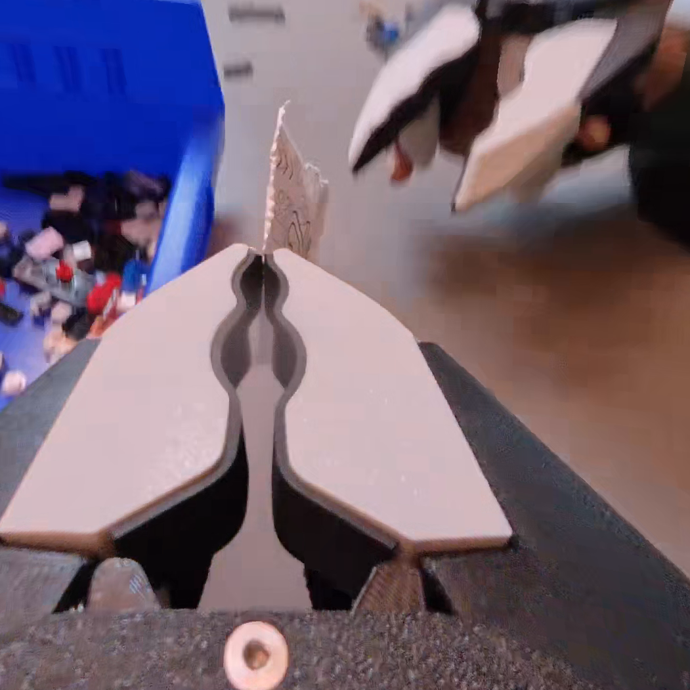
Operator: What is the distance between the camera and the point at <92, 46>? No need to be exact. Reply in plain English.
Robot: From where the picture was taken, the point at <92, 46> is about 0.23 meters away.
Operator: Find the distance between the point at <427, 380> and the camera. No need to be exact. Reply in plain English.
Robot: The point at <427, 380> lies at roughly 0.09 meters from the camera.
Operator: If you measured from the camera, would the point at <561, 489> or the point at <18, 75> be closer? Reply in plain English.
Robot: Between the point at <561, 489> and the point at <18, 75>, the one that comes first in depth is the point at <561, 489>.
